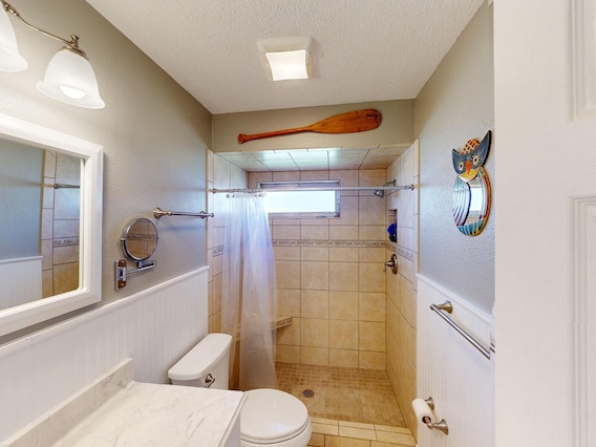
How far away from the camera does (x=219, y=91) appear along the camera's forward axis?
1442 millimetres

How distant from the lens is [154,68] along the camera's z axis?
3.90 feet

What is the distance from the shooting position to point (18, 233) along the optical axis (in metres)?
0.70

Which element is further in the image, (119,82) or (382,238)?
(382,238)

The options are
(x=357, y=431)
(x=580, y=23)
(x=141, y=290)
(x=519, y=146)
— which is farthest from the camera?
(x=357, y=431)

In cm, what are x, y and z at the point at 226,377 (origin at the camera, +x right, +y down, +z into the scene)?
(-46, 98, 151)

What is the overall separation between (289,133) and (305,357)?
2195 mm

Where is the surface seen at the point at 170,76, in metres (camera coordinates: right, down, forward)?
(-0.72, -0.83, 1.29)

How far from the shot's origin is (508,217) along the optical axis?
1.31 feet

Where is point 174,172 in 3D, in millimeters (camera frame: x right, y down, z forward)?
(-717, -298, 1353)

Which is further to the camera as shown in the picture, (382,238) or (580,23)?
(382,238)

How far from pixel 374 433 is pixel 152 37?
2.60 meters

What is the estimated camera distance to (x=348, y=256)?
2.40 metres

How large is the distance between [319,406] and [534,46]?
2408 millimetres

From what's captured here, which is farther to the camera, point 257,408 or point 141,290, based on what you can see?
point 257,408

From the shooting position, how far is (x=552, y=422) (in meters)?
0.32

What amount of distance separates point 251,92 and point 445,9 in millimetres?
1031

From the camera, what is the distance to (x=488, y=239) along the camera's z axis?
2.67ft

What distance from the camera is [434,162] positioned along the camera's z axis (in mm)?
1258

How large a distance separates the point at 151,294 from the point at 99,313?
10.7 inches

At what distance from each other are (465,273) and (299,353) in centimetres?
202

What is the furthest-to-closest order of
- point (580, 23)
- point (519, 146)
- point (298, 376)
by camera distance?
point (298, 376) > point (519, 146) > point (580, 23)

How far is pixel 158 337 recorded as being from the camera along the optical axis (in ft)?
4.00
